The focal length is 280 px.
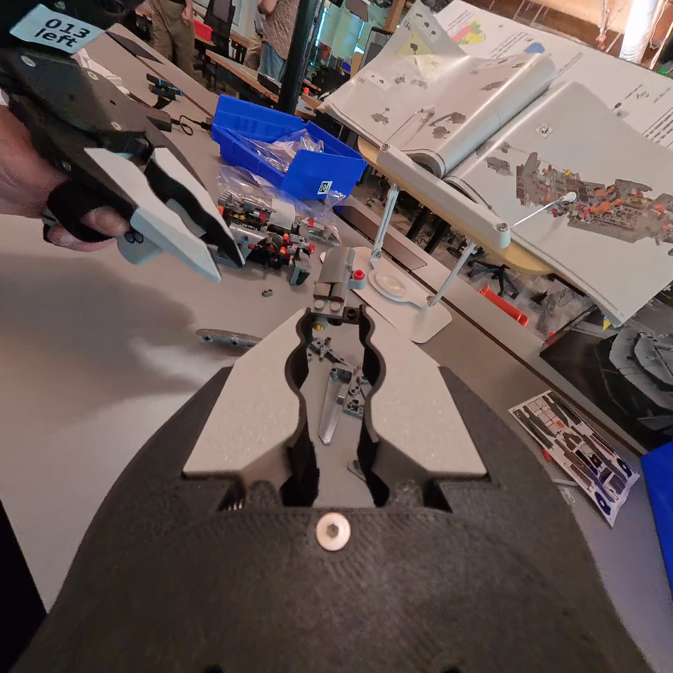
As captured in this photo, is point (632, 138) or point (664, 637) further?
point (632, 138)

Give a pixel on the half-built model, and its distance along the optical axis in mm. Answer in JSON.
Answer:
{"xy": [262, 236], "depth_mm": 349}

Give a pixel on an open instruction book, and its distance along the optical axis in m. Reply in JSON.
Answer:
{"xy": [510, 145], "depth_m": 0.337}

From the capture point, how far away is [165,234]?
190 millimetres

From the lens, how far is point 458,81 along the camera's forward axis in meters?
0.399

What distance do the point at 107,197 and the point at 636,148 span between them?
52.0cm

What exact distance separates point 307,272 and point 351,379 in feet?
0.530

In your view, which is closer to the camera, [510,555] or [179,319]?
[510,555]

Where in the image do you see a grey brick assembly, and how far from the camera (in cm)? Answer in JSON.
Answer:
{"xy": [333, 277], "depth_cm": 14.2}

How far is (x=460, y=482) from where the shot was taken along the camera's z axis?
62mm

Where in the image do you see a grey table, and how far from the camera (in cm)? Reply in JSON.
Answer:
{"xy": [109, 364], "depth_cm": 21.9}

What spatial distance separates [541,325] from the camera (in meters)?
3.077

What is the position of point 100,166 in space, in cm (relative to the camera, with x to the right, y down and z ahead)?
(-14.3, -10.3, 17.1)

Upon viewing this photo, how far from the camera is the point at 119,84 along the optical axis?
632 mm

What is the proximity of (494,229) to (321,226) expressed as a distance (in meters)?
0.291

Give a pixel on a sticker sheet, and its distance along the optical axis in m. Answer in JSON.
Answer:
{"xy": [575, 455], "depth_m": 0.373}

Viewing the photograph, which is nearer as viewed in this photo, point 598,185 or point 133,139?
point 133,139

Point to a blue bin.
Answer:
(291, 160)

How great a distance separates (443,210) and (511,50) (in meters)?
0.279

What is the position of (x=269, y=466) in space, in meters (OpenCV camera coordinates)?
(-0.016, 0.030, 0.066)

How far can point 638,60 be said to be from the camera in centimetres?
368.5

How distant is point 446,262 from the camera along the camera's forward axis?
10.789ft

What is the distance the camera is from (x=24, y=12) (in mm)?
146
